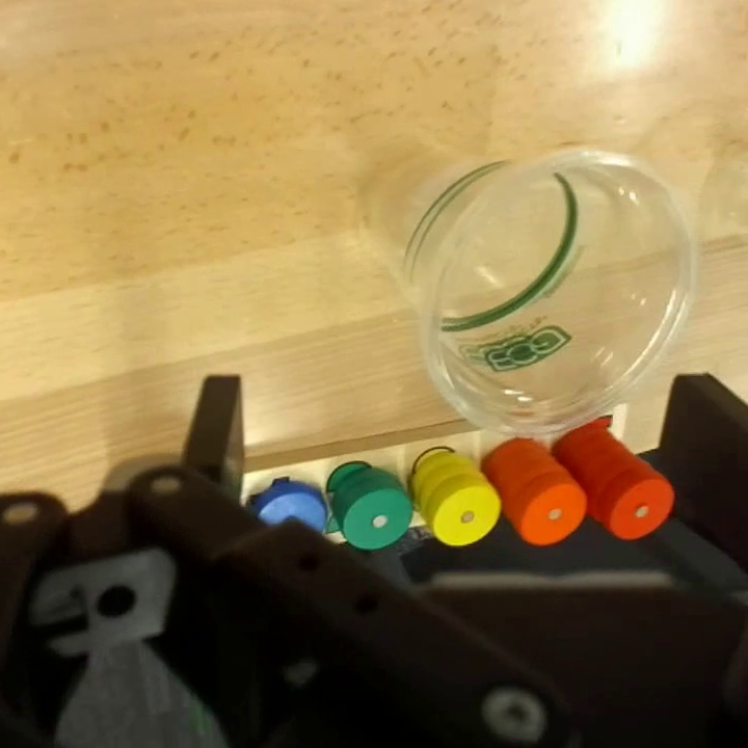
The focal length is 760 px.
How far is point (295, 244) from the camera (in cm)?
32.4
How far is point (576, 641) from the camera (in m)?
0.086
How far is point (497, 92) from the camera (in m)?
0.320
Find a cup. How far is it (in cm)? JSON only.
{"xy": [541, 247], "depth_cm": 36.0}
